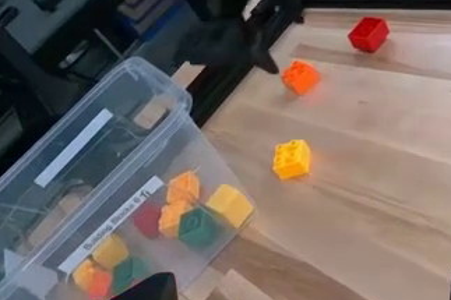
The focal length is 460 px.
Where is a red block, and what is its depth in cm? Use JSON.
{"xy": [369, 35], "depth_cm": 50.2}
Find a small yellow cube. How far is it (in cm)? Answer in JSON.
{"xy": [229, 204], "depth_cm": 43.8}
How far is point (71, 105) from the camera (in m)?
0.517
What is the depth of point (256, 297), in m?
0.408
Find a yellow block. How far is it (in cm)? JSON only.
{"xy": [173, 210], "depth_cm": 39.4}
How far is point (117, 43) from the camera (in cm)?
344.2
